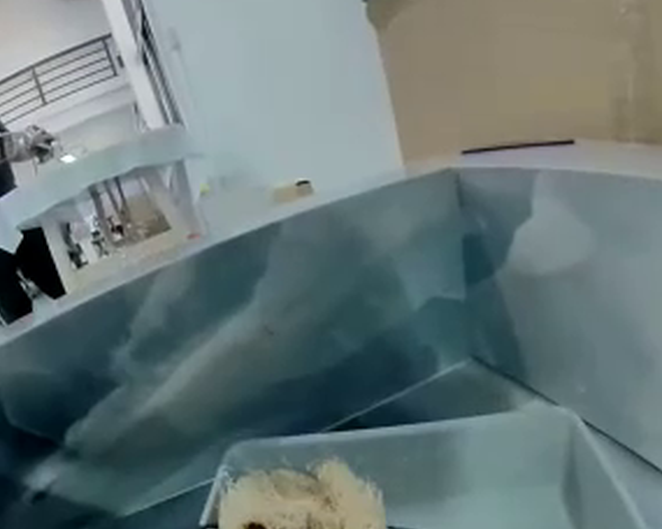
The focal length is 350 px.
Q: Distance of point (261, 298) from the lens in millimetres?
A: 165
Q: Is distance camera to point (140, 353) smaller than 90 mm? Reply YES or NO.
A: NO
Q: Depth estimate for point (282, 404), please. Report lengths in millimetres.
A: 181
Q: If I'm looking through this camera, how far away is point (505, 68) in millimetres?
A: 294
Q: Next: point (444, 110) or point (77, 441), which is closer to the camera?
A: point (77, 441)
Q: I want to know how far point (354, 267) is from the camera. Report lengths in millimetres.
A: 184
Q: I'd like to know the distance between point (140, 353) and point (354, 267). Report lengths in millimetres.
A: 113
